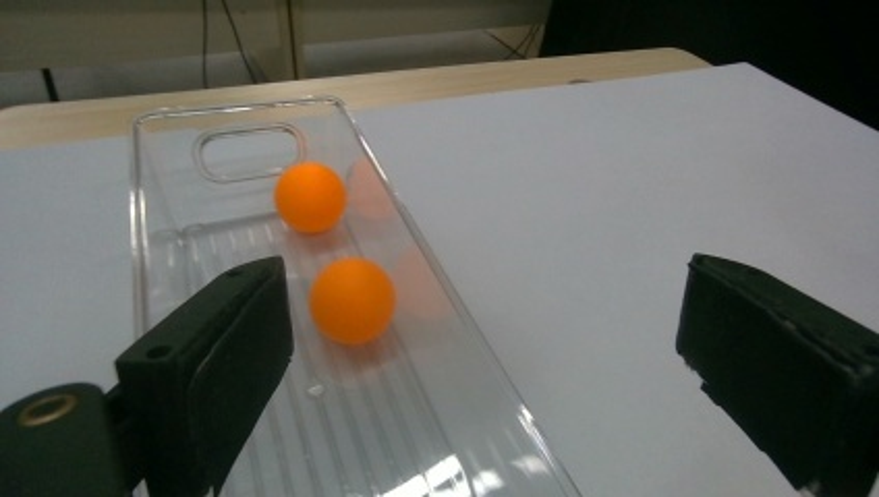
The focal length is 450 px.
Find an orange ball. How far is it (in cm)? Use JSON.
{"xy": [353, 299], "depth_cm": 19.4}
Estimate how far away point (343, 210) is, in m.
0.261
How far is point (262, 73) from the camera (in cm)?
139.1
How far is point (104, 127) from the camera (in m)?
0.353
